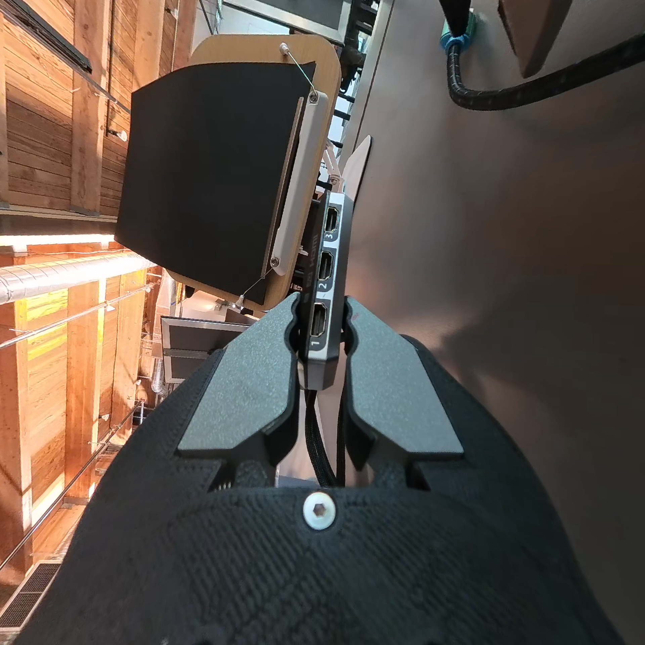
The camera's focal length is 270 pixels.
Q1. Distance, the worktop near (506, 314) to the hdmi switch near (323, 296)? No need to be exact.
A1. Just about 0.07 meters.

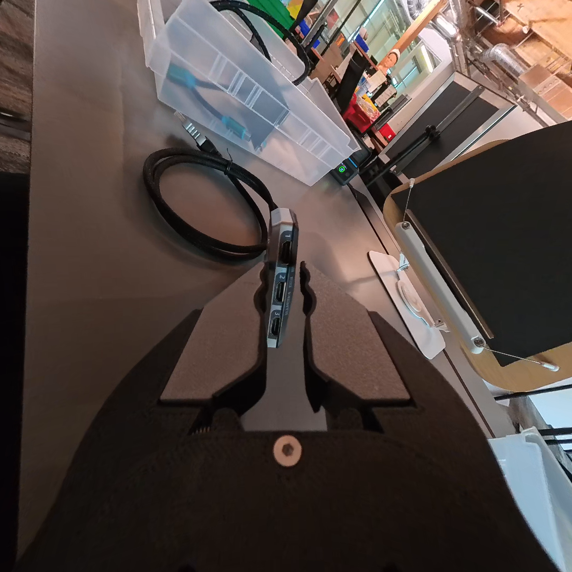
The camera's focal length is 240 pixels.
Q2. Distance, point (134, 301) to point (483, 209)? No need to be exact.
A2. Just about 0.46 meters.

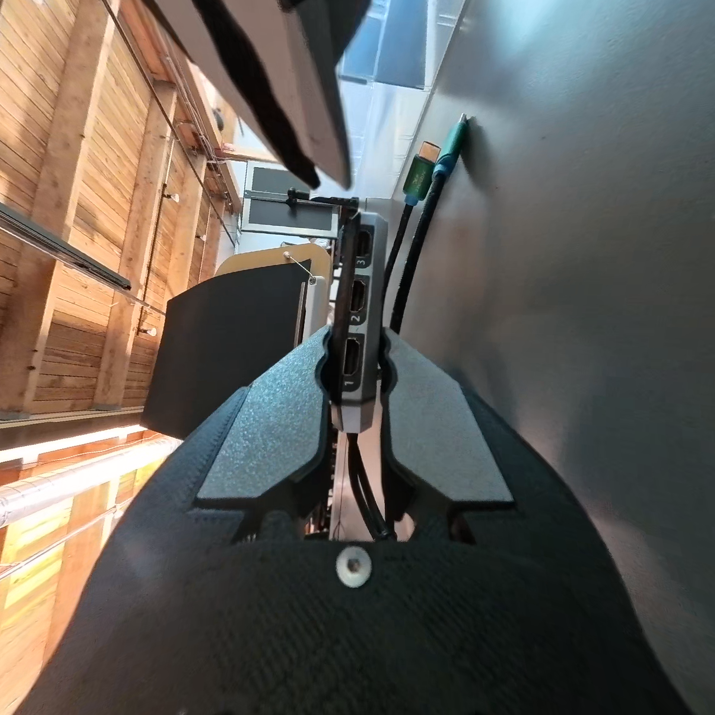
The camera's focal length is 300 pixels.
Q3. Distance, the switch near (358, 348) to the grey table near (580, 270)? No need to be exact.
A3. Just about 0.08 meters.

